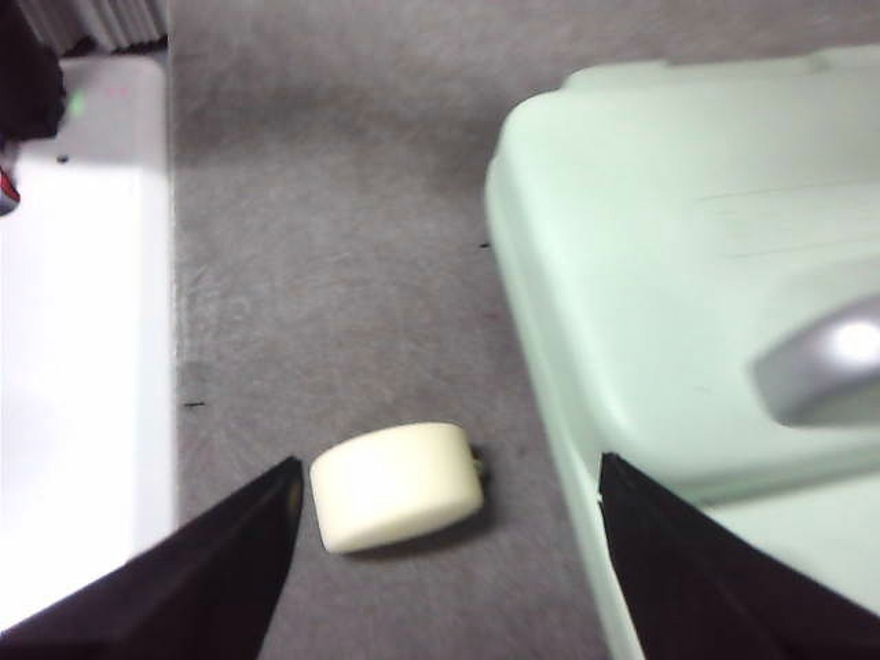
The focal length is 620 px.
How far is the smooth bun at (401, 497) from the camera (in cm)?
24.5
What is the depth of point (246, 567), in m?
0.10
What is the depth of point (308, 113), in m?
0.35
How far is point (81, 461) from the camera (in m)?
0.25
